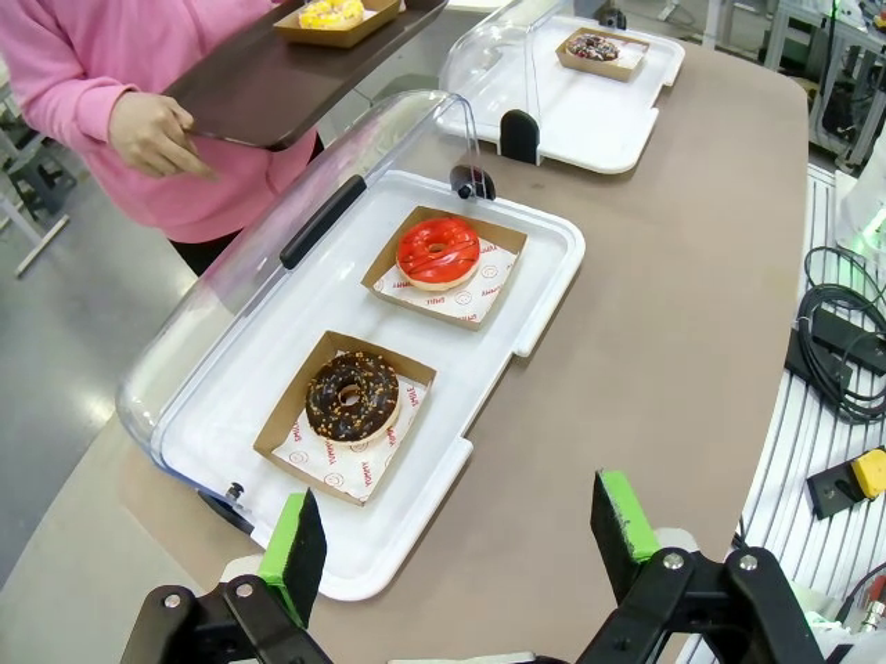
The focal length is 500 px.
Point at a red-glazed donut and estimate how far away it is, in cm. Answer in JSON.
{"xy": [438, 255], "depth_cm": 53.0}
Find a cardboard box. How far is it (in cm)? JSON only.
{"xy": [422, 300], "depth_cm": 53.0}
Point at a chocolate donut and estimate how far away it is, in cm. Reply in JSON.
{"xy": [352, 401], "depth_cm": 45.8}
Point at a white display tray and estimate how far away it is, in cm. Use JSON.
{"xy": [208, 429], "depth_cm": 49.6}
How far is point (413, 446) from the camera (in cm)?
45.3
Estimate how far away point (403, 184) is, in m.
0.632
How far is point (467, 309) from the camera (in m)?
0.521
